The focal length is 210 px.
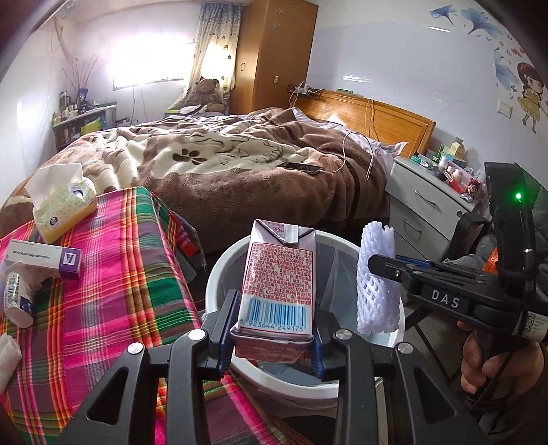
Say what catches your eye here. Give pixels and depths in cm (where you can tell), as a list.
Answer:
- white foam fruit net [377,301]
- round white trash bin [219,270]: 23.5 cm
- white nightstand [421,205]: 66.6 cm
- pink drink carton [277,274]: 9.9 cm
- plaid cloth [120,257]: 22.5 cm
- tube [17,301]

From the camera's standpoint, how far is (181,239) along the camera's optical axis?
0.473m

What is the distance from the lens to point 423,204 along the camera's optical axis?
0.655 meters

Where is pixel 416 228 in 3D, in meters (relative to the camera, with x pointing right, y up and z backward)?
(0.591, 0.049, -0.716)

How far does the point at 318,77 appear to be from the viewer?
1.516 metres

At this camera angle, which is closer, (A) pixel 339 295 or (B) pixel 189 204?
(A) pixel 339 295

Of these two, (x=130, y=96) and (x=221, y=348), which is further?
(x=130, y=96)

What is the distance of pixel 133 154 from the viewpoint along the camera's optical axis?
638 mm

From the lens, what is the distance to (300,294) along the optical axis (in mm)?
94

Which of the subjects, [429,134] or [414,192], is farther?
[429,134]

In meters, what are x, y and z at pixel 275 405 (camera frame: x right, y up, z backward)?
(0.003, -0.153, -0.152)

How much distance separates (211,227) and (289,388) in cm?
43.9

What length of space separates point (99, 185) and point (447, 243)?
1193 millimetres

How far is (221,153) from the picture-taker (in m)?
0.731

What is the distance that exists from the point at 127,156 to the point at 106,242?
534mm

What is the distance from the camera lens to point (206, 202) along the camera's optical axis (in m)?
0.515

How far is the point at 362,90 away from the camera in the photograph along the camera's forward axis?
118.4cm

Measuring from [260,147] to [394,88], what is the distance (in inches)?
42.86
